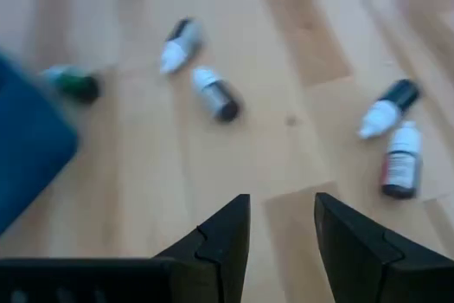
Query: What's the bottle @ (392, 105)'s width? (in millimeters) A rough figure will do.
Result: 18 millimetres
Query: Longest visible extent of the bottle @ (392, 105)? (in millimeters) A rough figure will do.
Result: 50 millimetres
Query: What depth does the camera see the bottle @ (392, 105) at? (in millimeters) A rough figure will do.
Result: 172 millimetres
